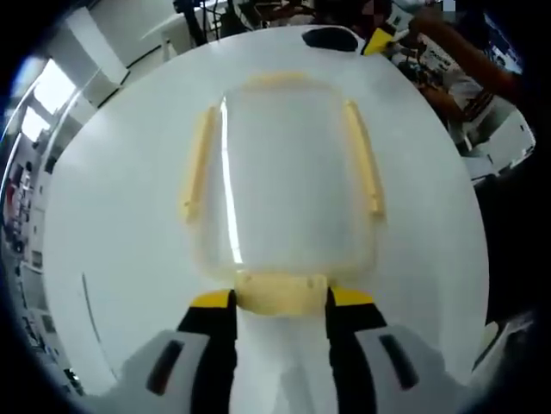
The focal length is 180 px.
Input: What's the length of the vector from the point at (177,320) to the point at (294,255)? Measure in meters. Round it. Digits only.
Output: 0.12
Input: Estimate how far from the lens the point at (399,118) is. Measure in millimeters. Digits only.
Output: 156
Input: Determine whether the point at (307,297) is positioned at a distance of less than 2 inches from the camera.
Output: Nope.
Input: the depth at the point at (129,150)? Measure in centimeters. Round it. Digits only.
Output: 18
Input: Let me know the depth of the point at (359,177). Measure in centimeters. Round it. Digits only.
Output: 14
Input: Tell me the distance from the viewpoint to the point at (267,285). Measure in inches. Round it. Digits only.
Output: 4
